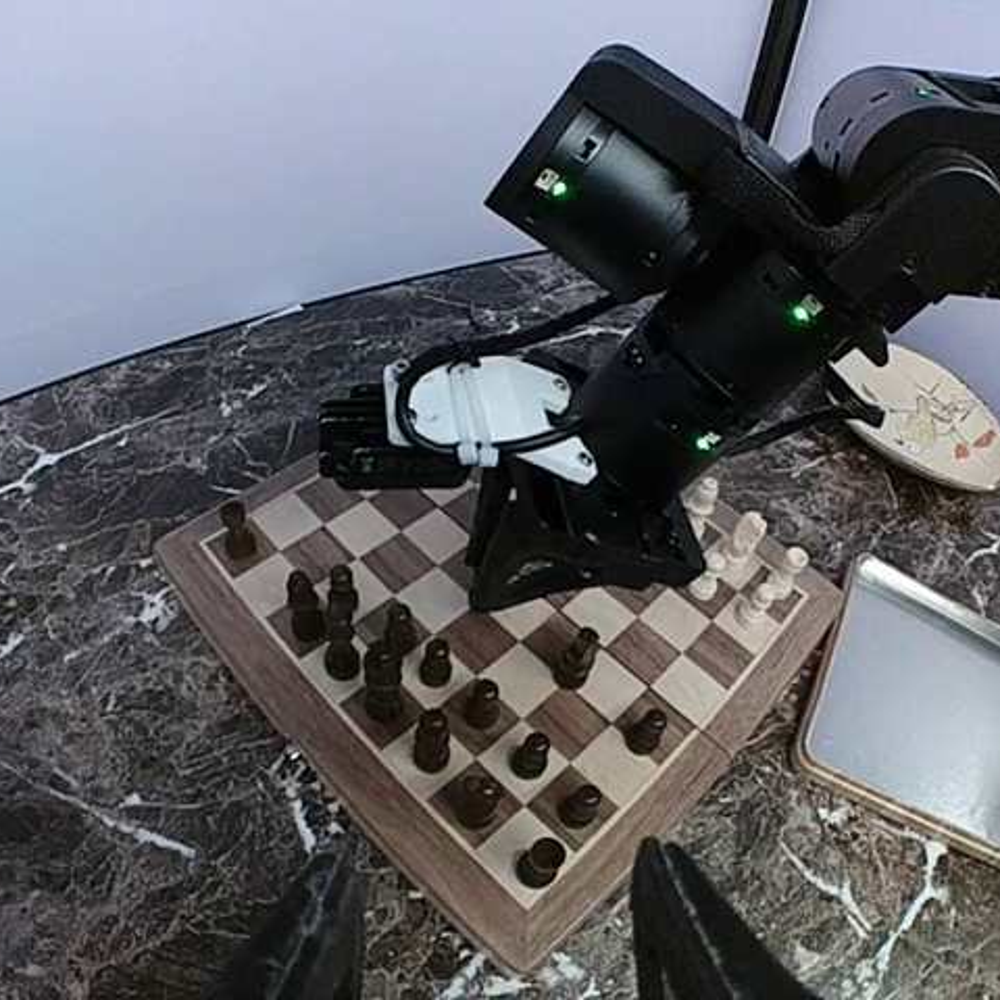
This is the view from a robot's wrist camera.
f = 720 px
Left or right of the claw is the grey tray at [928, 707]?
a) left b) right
b
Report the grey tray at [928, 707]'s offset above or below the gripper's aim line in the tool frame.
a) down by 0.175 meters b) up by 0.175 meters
a
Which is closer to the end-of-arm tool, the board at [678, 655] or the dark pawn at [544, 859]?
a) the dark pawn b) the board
a
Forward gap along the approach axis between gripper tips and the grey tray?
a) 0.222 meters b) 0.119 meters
a
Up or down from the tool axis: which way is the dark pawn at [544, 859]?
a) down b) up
a
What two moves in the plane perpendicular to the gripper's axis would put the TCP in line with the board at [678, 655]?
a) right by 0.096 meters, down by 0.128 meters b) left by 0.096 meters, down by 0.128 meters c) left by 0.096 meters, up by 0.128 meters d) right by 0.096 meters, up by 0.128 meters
a
